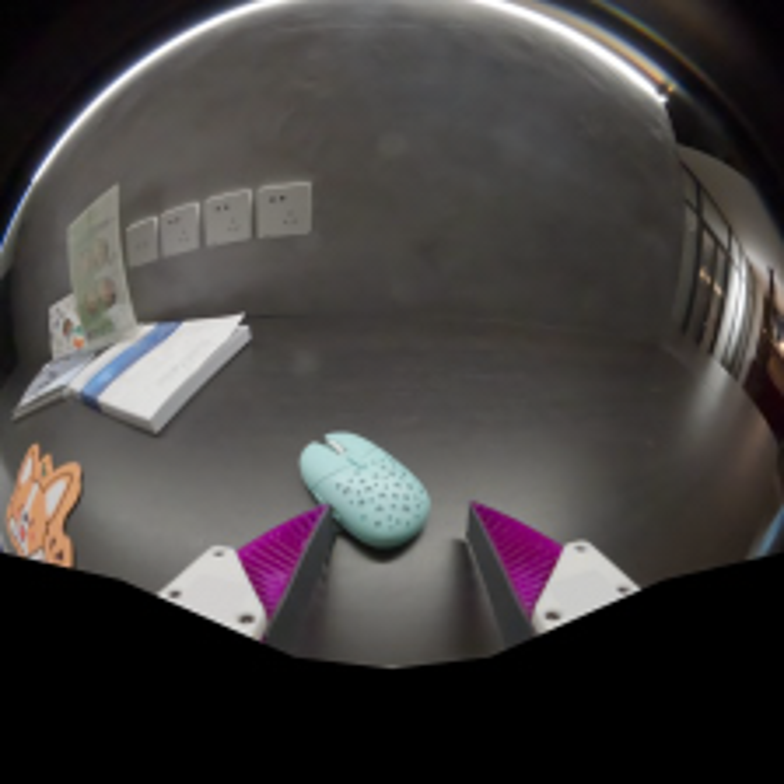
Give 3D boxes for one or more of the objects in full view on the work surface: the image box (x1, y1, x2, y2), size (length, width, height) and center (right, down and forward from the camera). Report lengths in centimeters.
mint green computer mouse: [301, 434, 430, 550]; [9.4, 5.0, 3.9]; [-2.1, 6.7, 19.6] cm

